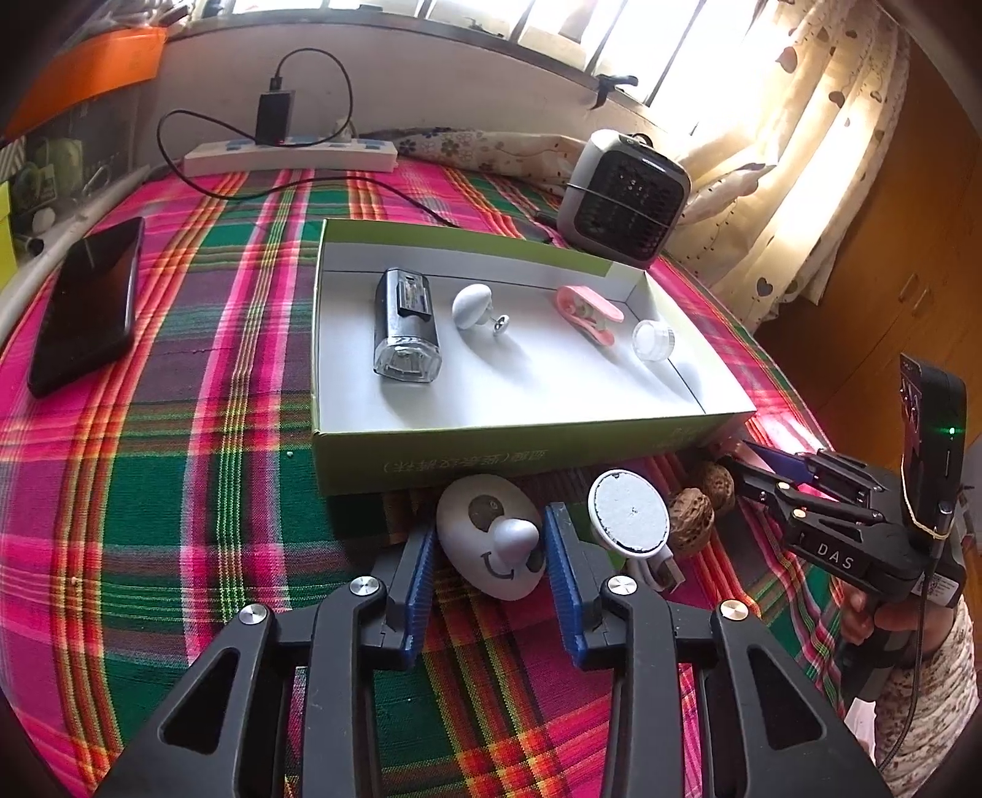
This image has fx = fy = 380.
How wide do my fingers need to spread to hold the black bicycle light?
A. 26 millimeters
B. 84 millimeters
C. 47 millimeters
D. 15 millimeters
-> A
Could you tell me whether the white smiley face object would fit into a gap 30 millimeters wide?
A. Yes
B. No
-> B
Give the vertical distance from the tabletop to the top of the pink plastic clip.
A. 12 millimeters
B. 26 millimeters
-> B
